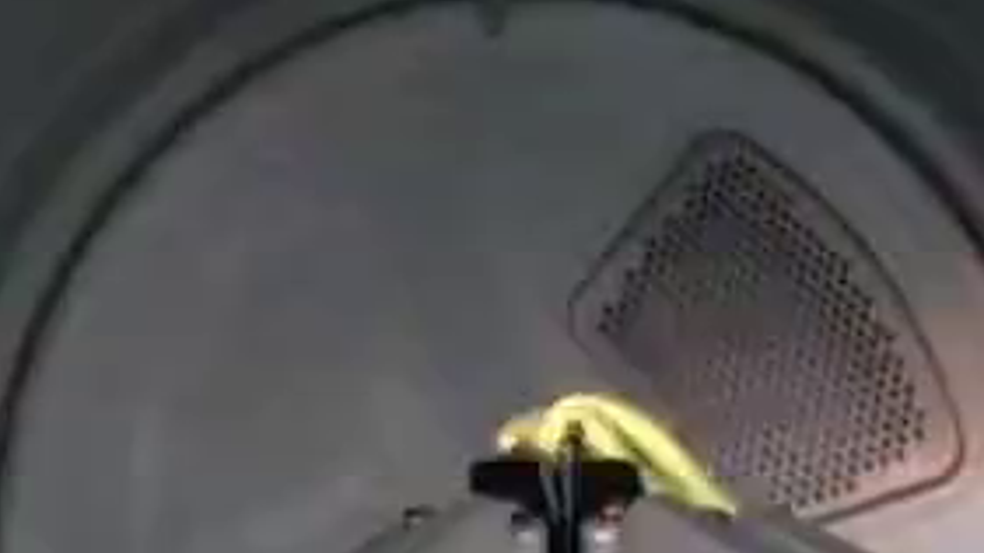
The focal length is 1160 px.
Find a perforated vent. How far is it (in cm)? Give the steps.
Position in the image: (765, 327)
Edge pixels: (637, 210), (928, 482)
Apparent size = √((928 - 637)² + (482 - 210)²) = 398 px
True size ≈ 22.7 cm
Depth = focal length · true size / apparent size = 1160 · 22.7 / 398 = 66.2 cm
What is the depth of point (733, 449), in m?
0.679
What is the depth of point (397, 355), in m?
0.688
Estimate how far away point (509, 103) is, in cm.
68.1
